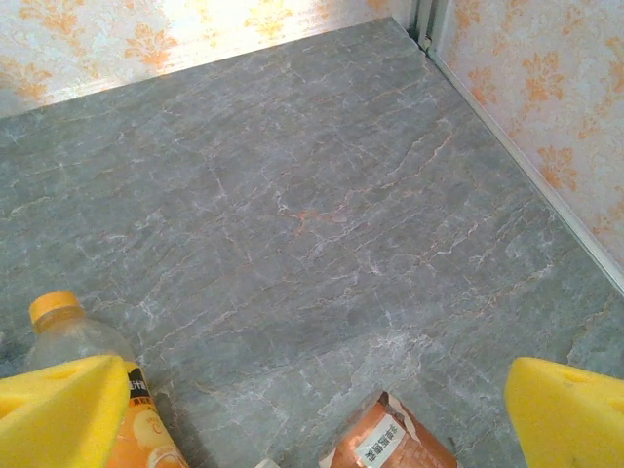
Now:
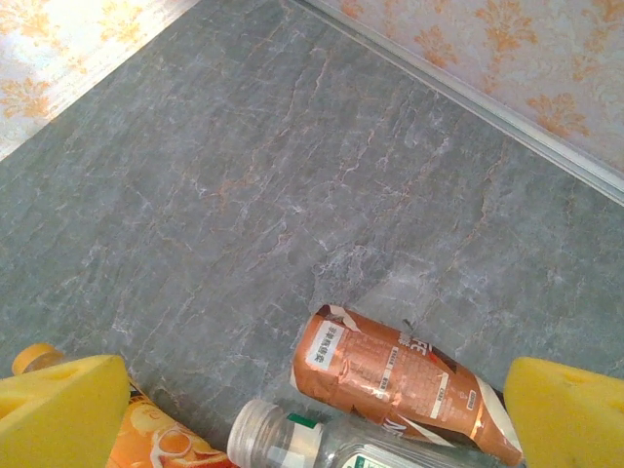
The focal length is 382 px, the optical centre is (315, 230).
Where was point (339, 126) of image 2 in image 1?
[444, 204]
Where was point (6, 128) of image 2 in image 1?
[119, 65]
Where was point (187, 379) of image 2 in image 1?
[196, 396]
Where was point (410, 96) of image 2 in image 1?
[525, 206]
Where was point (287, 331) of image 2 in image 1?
[319, 393]
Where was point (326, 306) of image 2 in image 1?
[384, 393]
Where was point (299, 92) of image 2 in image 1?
[414, 153]
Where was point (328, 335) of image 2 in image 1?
[387, 434]
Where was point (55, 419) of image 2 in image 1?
on the gripper
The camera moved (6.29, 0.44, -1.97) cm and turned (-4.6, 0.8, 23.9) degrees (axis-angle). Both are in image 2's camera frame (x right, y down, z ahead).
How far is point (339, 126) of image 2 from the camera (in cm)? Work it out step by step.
Match in image 1: (444, 204)
Lens distortion: small
With the camera's turn undone = (444, 204) rotated by (4.6, -0.8, -23.9) degrees = (412, 124)
Disparity in x = 412 - 339 = 73 px
Pixels from centre = 412 - 315 = 97 px
Depth = (focal length * move right - pixels from centre * move ahead) / disparity = (382 * 6.29 - 97 * (-1.97)) / 73 = (2402.78 - (-191.09)) / 73 = 2593.87 / 73 = 35.5 cm
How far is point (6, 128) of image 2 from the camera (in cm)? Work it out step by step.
Match in image 1: (119, 65)
Lens distortion: small
With the camera's turn undone = (119, 65) rotated by (4.6, -0.8, -23.9) degrees = (48, 127)
Disparity in x = 48 - 6 = 42 px
Pixels from centre = 48 - 315 = -267 px
Depth = (focal length * move right - pixels from centre * move ahead) / disparity = (382 * 6.29 - (-267) * (-1.97)) / 42 = (2402.78 - 525.99) / 42 = 1876.79 / 42 = 44.7 cm
